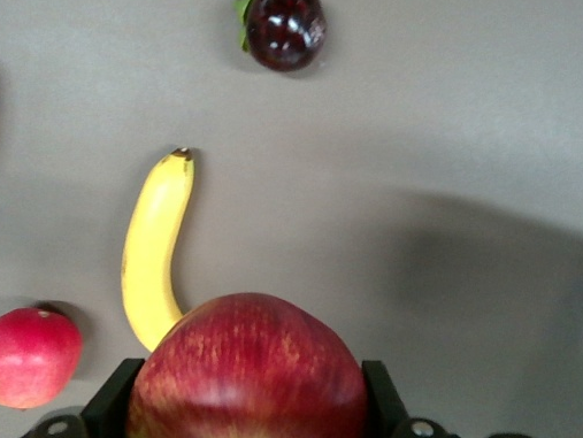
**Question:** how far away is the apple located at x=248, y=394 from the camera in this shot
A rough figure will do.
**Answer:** 11 centimetres

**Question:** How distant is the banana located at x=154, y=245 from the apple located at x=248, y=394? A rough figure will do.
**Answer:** 25 centimetres

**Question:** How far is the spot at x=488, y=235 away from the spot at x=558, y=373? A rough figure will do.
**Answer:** 16 centimetres

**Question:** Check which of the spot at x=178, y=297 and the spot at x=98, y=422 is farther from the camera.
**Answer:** the spot at x=178, y=297

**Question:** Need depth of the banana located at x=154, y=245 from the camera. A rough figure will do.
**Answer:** 34 centimetres

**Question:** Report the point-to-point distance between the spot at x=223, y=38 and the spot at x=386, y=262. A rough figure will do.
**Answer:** 23 centimetres

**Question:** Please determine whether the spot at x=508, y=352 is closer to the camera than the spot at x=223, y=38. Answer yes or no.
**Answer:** no

